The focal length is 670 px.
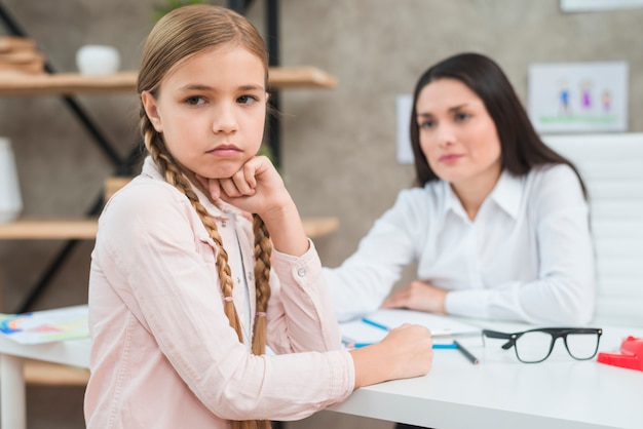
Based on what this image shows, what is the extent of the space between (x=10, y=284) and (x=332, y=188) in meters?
1.28

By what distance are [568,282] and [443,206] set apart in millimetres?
377

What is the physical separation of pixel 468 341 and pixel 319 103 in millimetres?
1418

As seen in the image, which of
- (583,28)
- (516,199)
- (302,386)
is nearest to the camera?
(302,386)

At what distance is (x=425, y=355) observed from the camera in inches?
34.4

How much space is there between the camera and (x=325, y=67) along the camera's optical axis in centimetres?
232

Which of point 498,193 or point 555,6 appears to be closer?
point 498,193

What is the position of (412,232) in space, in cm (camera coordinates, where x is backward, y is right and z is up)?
(-161, 22, -4)

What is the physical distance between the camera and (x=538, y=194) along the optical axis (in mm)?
1468

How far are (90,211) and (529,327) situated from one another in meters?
1.72

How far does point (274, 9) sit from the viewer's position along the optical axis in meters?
2.29

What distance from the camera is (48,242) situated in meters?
2.51

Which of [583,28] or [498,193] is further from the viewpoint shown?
[583,28]

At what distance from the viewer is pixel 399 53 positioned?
7.43ft

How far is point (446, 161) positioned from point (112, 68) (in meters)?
1.20

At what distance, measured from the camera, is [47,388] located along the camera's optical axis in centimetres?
252

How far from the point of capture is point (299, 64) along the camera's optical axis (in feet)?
7.67

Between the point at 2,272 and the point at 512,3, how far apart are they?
2069 mm

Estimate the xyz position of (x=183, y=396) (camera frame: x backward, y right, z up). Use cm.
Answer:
(-82, -17, -22)

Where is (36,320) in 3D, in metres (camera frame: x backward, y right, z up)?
(-1.17, -0.50, -0.19)

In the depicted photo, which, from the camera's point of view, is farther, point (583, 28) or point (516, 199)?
point (583, 28)

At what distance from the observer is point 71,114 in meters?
2.47

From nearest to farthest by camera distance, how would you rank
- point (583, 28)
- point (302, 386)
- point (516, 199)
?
1. point (302, 386)
2. point (516, 199)
3. point (583, 28)
